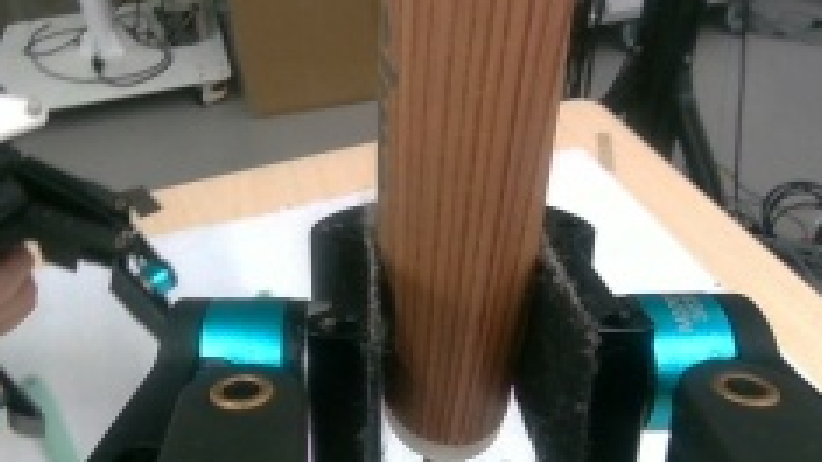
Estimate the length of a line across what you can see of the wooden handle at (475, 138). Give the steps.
Physical span ≈ 1.8 cm
Opposite edges: (383, 137), (551, 140)
Span in the image = √((551 − 383)² + (140 − 137)²) = 168 px
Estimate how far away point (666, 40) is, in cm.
133.4
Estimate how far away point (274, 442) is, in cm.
6.1
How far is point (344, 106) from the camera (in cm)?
202.0
